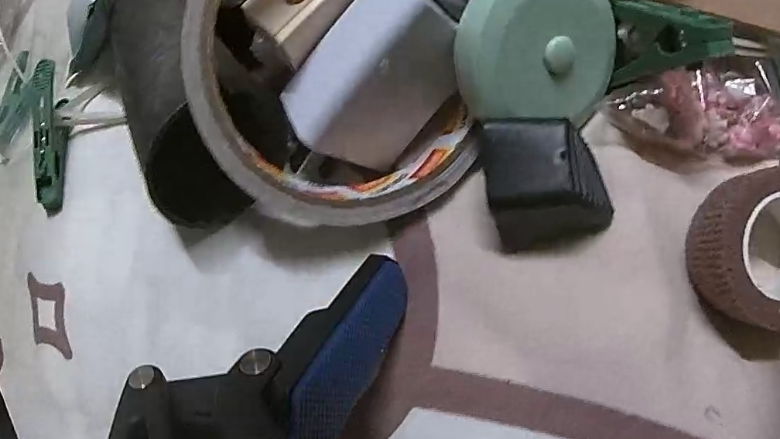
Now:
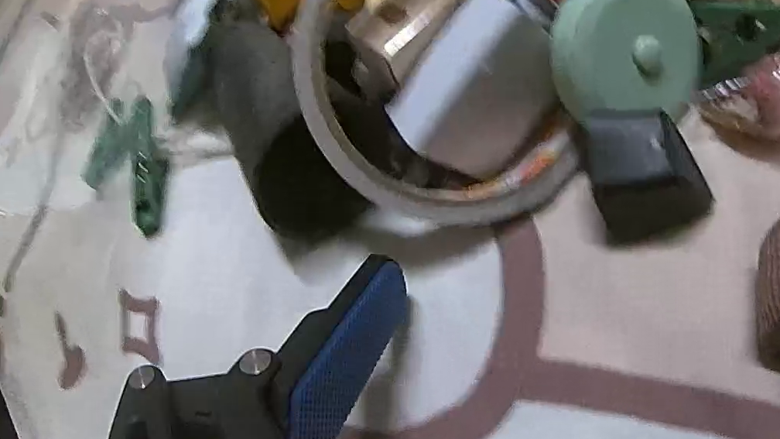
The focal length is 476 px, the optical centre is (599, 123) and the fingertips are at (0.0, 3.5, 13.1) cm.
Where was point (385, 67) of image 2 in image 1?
[279, 49]
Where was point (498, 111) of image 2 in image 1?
[395, 103]
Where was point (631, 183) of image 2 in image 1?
[527, 195]
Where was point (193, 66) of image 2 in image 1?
[93, 23]
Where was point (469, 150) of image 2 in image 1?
[362, 143]
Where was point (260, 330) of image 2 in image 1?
[161, 325]
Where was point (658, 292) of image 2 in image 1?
[555, 305]
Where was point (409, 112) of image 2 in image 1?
[302, 100]
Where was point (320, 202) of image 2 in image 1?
[215, 188]
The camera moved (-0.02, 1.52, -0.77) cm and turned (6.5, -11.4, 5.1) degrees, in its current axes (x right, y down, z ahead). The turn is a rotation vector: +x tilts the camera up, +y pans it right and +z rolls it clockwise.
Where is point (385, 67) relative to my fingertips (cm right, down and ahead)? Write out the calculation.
Same point in image 1: (279, 49)
Lens distortion: noticeable, but triangulation still works here
Without the rotation = (279, 49) rotated by (-6.5, 11.4, -5.1) degrees = (401, 130)
Parallax in y = 130 - 67 = 63 px
Pixels from centre = 130 - 123 = 7 px
Depth = (focal length · move down - pixels from centre · move ahead) / parallax = (476 · 1.52 - 7 · (-0.77)) / 63 = (723.52 - (-5.39)) / 63 = 728.91 / 63 = 11.6 cm
Right of the camera ≈ -5.6 cm
Down from the camera ≈ -1.5 cm
From the fingertips = (right, down, depth) - fingertips = (-5.6, -1.5, 11.6) - (0.0, 3.5, 13.1) = (-5.6, -5.0, -1.5) cm
If I closed now, would that point be between the fingertips? no
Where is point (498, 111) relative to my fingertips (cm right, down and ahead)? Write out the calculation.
Same point in image 1: (395, 103)
Lens distortion: small
Without the rotation = (395, 103) rotated by (-6.5, 11.4, -5.1) degrees = (500, 170)
Parallax in y = 170 - 111 = 59 px
Pixels from centre = 170 - 123 = 47 px
Depth = (focal length · move down - pixels from centre · move ahead) / parallax = (476 · 1.52 - 47 · (-0.77)) / 59 = (723.52 - (-36.19)) / 59 = 759.71 / 59 = 12.9 cm
Right of the camera = (x - centre x) · depth / focal length = (498 - 599) · 12.9 / 476 = -2.7 cm
Down from the camera = (y - centre y) · depth / focal length = (111 - 123) · 12.9 / 476 = -0.3 cm
From the fingertips = (right, down, depth) - fingertips = (-2.7, -0.3, 12.9) - (0.0, 3.5, 13.1) = (-2.7, -3.8, -0.2) cm
If I closed now, would that point be between the fingertips? no
